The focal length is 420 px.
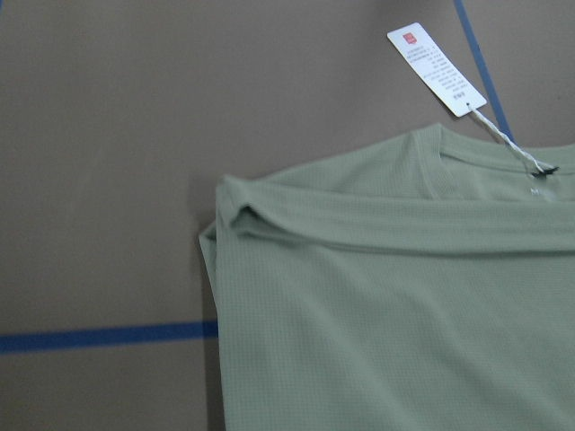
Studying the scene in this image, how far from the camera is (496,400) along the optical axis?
255mm

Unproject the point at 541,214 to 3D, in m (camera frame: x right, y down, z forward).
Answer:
(0.195, -0.003, 0.322)

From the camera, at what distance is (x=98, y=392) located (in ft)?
0.715

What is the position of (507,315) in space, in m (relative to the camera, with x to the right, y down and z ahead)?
(0.147, 0.066, 0.280)

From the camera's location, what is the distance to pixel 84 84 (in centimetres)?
28.9

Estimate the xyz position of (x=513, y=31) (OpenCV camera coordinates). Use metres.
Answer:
(0.222, -0.183, 0.409)

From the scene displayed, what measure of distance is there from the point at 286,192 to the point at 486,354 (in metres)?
0.166

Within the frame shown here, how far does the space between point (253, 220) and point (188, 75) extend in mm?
126

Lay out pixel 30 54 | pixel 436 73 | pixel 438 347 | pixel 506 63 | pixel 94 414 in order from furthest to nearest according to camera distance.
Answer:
pixel 506 63, pixel 436 73, pixel 30 54, pixel 438 347, pixel 94 414

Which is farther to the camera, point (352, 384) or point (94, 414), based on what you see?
point (352, 384)

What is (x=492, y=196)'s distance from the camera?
0.320 m

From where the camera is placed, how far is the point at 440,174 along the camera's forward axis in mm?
319

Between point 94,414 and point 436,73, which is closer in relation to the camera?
point 94,414

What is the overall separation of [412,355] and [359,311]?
0.042 meters

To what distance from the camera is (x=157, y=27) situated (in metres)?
0.322

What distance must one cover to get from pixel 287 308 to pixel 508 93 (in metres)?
0.285

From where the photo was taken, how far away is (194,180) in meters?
0.276

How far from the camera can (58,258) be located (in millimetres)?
240

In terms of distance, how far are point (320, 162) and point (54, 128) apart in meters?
0.179

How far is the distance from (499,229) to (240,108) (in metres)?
0.211

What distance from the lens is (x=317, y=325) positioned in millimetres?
248

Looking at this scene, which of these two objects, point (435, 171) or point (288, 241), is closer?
point (288, 241)

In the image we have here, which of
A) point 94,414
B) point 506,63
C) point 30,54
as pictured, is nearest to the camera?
point 94,414
